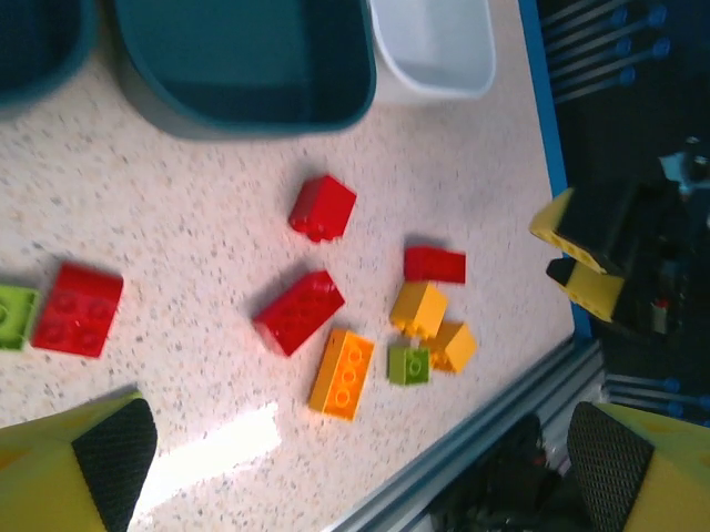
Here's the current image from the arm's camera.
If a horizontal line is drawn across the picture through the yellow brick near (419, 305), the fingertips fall below it.
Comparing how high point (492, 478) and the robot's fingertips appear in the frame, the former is lower.
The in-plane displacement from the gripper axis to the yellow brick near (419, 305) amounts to 5.0 cm to the right and 12.6 cm down.
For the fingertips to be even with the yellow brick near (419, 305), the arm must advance 24.8 cm.
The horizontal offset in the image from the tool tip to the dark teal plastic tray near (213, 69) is 10.3 cm to the left.
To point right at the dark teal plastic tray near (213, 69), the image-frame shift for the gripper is up.
